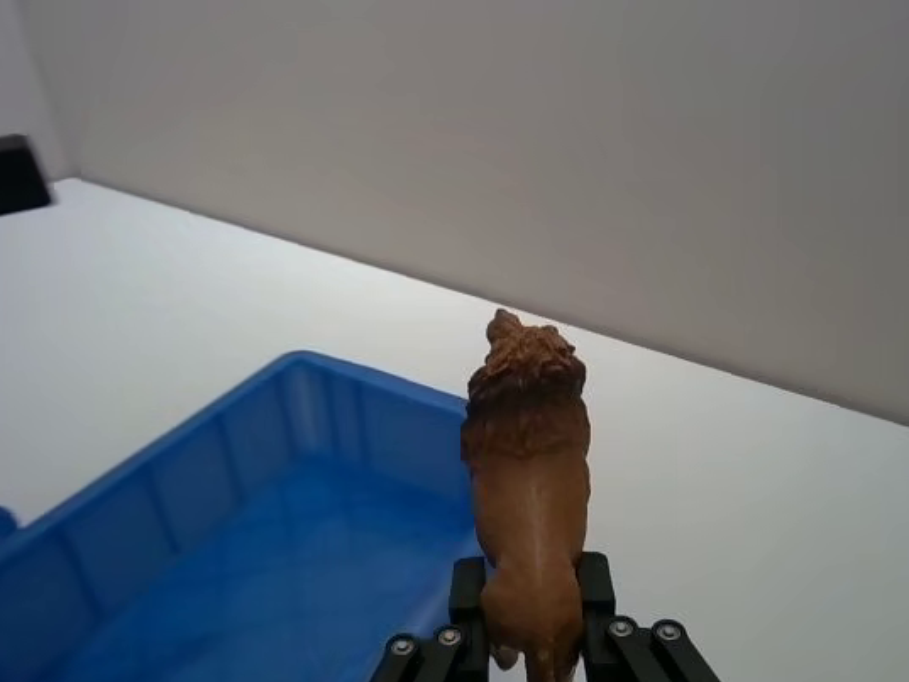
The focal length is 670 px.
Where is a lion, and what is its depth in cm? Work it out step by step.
Location: (527, 459)
Edge pixels: (474, 511), (586, 511)
Apparent span = 586 − 474 = 112 px
Real span ≈ 2.7 cm
Distance = focal length × real span ÷ apparent span = 670 × 2.7 ÷ 112 = 16.2 cm
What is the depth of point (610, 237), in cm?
53.7
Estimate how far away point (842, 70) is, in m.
0.406
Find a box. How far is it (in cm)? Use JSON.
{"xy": [195, 491], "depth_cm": 35.0}
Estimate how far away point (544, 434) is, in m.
0.163
